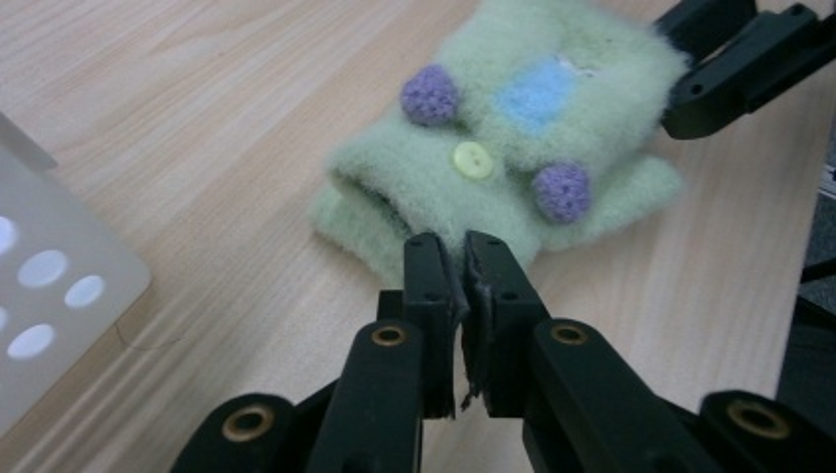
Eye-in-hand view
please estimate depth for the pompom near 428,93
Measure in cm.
10 cm

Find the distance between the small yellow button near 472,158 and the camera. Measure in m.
0.10 m

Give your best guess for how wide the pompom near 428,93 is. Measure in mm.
13 mm

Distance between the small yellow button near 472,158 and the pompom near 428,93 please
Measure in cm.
2 cm

